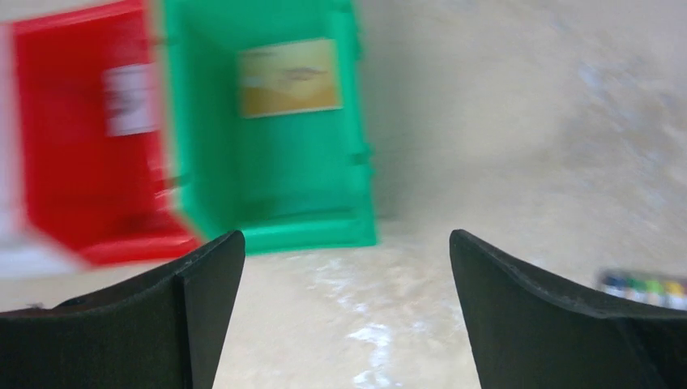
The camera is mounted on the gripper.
what depth is the green tray at pixel 283,178 at
(Unit: cm)

28.9 cm

please estimate depth for the multicoloured marker pack at pixel 644,285
(Unit: cm)

24.2 cm

what depth is the point at 252,329 at
(Unit: cm)

29.6 cm

Work out whether the point at 35,305 or the point at 552,171 is the more distant one.

the point at 35,305

What's the distance from my viewpoint to the point at 301,100? (Unit: cm)

28.5 cm

